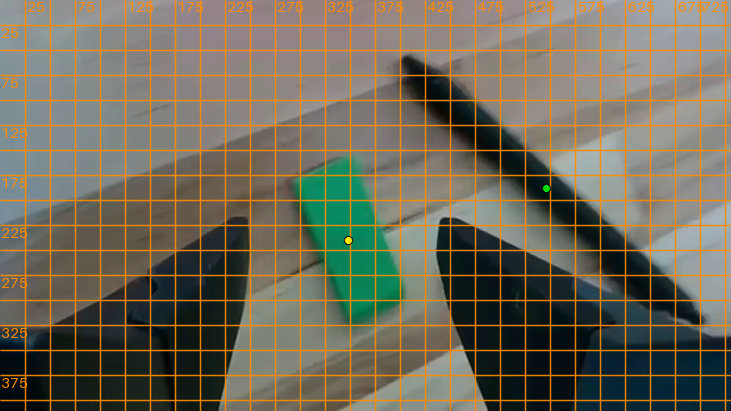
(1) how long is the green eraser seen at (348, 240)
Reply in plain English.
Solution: around 50mm
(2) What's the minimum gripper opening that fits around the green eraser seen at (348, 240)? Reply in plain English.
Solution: I'd estimate 21mm.
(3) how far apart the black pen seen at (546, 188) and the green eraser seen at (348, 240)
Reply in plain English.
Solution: Somewhere around 71mm.
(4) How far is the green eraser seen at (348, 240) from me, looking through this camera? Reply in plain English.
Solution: Somewhere near 137mm.
